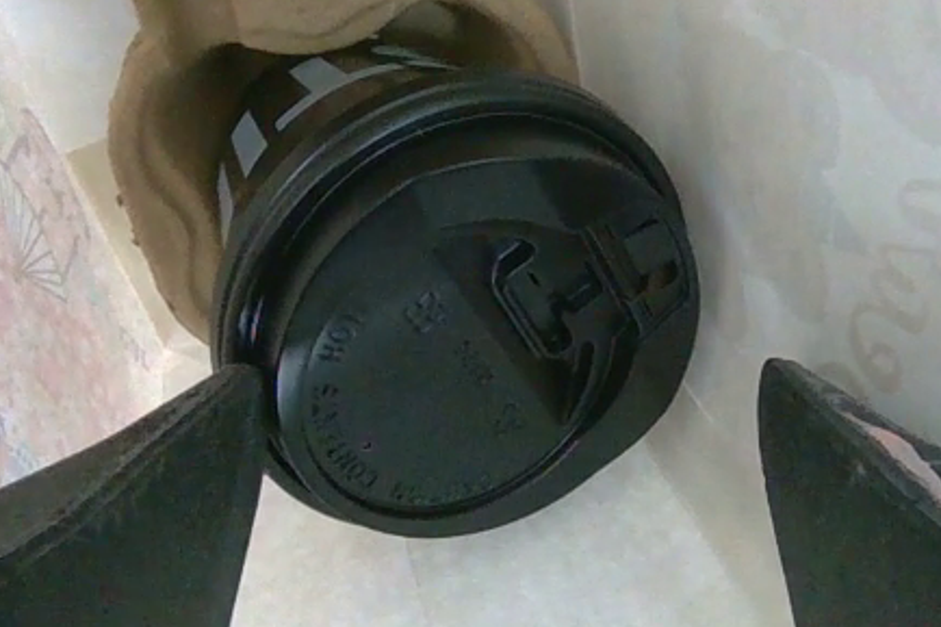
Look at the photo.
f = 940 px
[request] I need to know whether the round black lid is less than 0.0079 meters from the hand's fingertips. Yes or no?
[reply] No.
